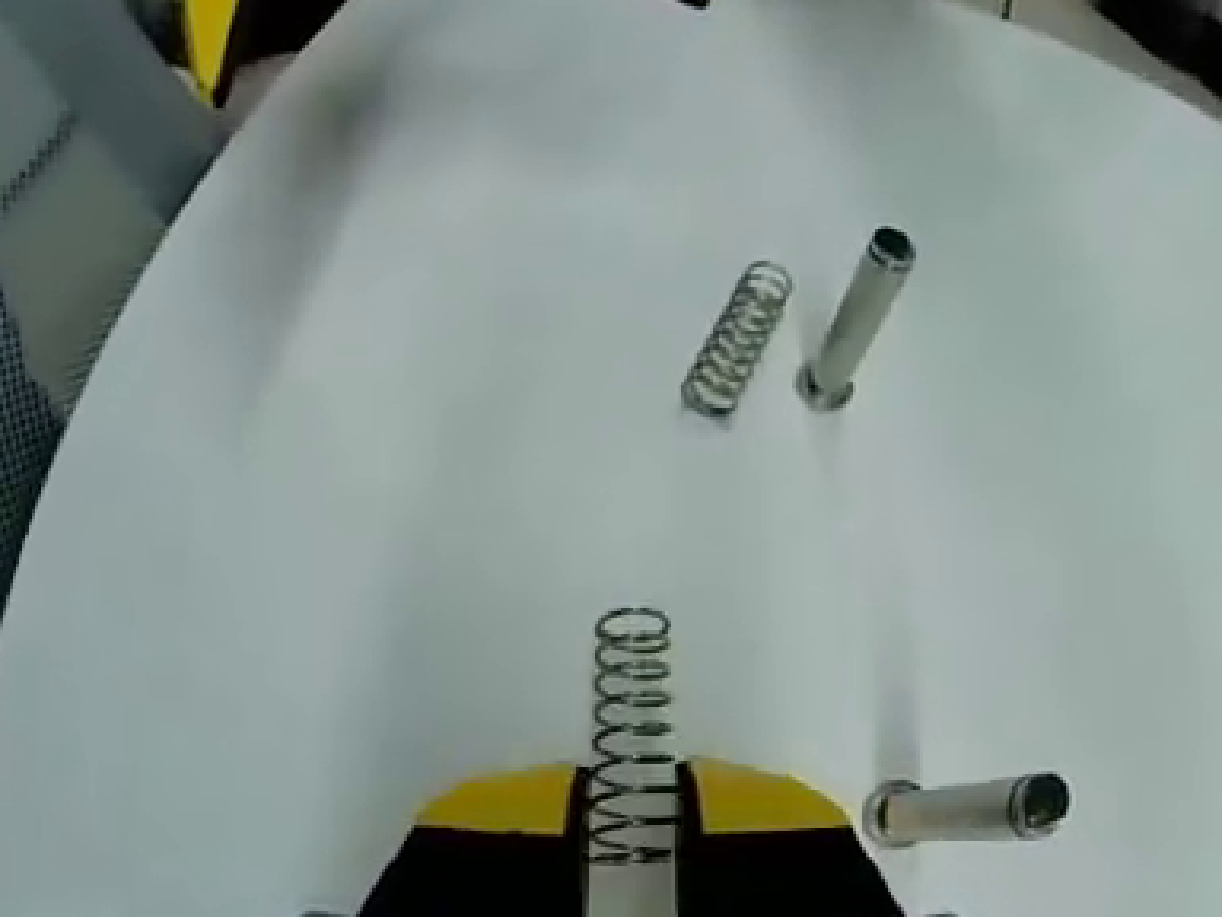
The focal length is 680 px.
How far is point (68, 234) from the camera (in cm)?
18.1
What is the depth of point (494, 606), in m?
0.153
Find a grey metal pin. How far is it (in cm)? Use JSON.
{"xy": [965, 813], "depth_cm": 9.9}
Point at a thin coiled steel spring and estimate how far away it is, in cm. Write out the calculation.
Position in the image: (631, 679)
Endpoints: (590, 737), (673, 737)
Size in pixels = 673 - 590 = 83 px
True size: about 1.8 cm
Distance = focal length * true size / size in pixels = 680 * 1.8 / 83 = 14.7 cm
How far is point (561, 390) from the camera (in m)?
0.183
